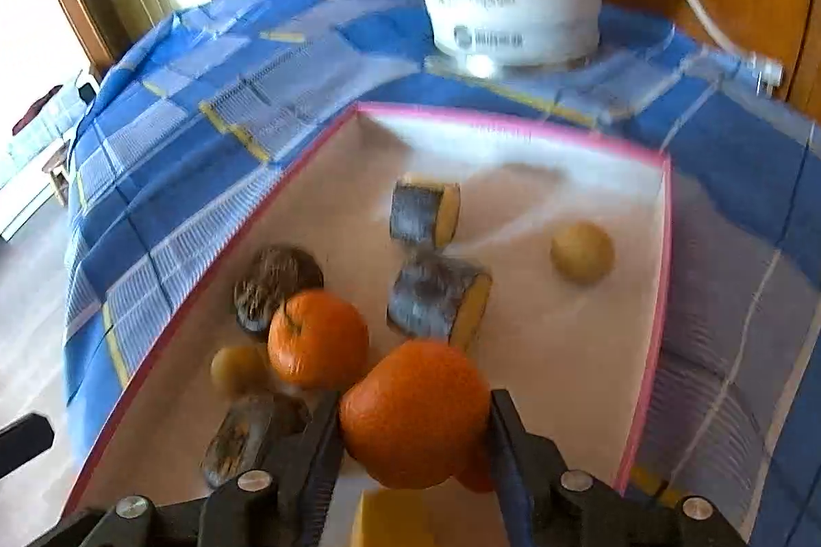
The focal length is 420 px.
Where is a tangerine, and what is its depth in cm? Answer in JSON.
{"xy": [318, 338], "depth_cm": 14.4}
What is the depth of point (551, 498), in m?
0.073
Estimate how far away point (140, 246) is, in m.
0.252
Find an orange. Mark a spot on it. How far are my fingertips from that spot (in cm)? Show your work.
Where the fingertips would meet: at (417, 403), depth ≈ 12.9 cm
Orange: at (416, 413), depth ≈ 9.2 cm
Ahead = object depth − fingertip depth = 9.2 − 12.9 = -3.7 cm
Right of the fingertips ≈ -0.1 cm
Down from the fingertips ≈ -0.8 cm
Distance = √(ahead² + right² + down²) = √((-3.7)² + (-0.1)² + (-0.8)²) = 3.8 cm
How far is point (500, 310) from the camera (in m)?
0.176
